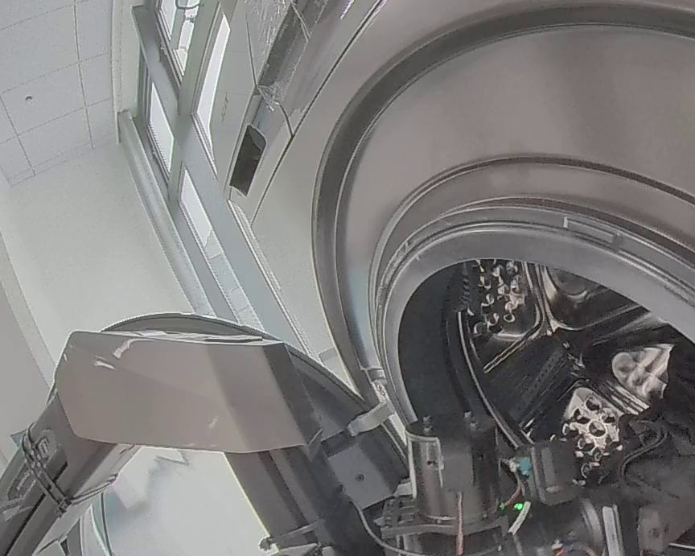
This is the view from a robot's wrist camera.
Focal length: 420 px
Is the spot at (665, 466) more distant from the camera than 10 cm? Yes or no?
Yes.
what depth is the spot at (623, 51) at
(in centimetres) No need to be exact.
The camera is 9 cm from the spot at (623, 51).
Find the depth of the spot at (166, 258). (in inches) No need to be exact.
Somewhere near 153 in.
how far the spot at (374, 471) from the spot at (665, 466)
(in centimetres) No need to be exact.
Estimated: 26 cm.
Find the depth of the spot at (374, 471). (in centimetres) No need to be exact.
Estimated at 35 cm.
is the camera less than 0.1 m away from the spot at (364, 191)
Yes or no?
No.
